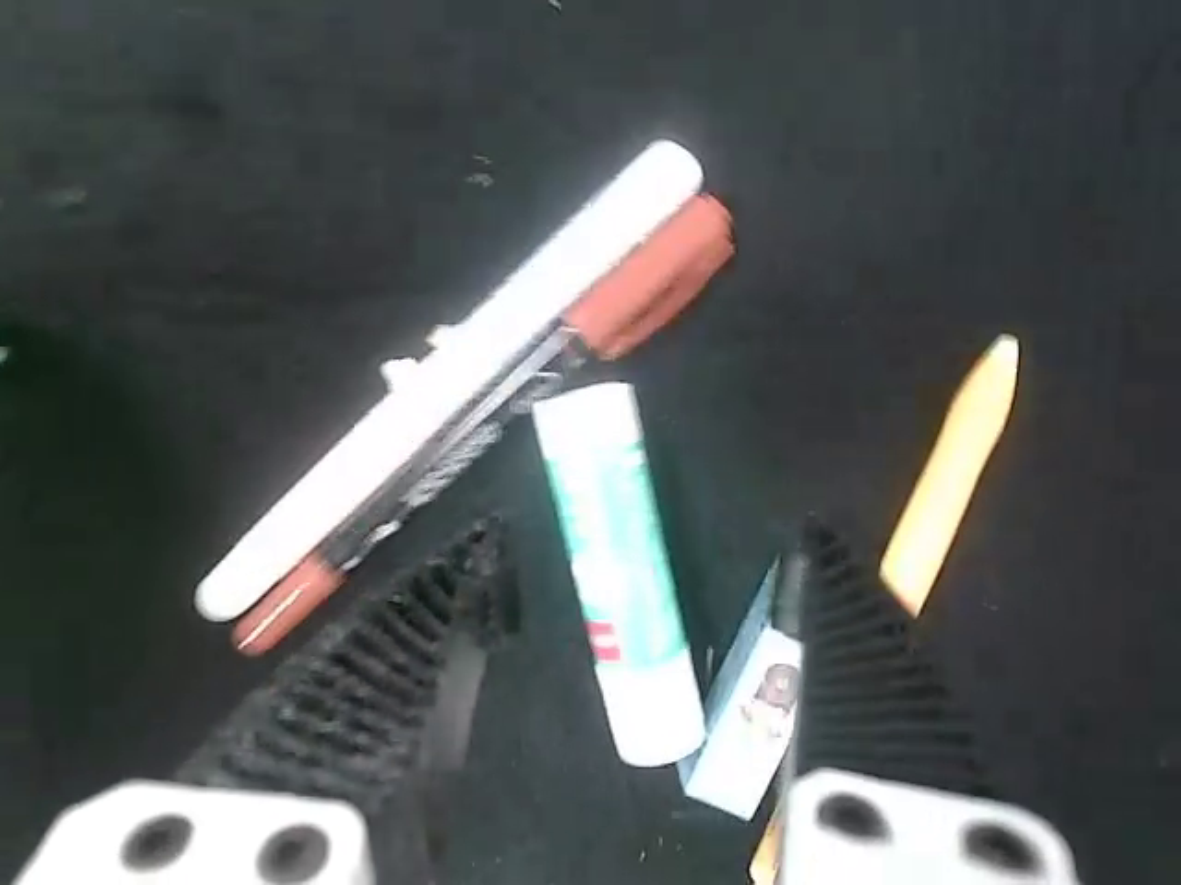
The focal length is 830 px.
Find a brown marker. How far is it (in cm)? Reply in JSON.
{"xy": [637, 297], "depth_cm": 18.3}
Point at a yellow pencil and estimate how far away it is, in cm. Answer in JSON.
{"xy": [951, 471], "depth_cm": 18.4}
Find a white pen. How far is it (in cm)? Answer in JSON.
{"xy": [464, 378], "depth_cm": 18.3}
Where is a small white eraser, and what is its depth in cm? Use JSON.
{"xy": [739, 721], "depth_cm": 17.9}
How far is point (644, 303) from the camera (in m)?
0.18
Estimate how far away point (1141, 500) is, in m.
0.19
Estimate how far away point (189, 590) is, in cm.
19.1
